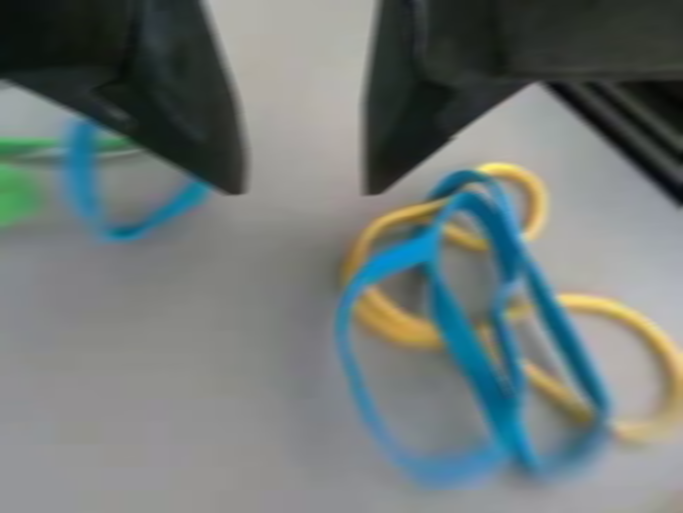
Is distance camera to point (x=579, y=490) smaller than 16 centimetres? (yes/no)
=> Yes.
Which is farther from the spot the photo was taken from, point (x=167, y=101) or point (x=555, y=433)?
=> point (x=555, y=433)
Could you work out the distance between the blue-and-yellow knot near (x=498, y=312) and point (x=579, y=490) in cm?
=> 3.9
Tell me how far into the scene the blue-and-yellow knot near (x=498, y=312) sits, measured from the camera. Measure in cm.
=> 10.6
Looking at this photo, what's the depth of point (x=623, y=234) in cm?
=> 13.1
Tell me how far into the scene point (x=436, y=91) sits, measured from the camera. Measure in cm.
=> 6.1
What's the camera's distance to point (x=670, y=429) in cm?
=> 10.1
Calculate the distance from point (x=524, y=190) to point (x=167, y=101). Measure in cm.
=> 10.8
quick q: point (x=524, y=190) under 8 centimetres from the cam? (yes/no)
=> No.
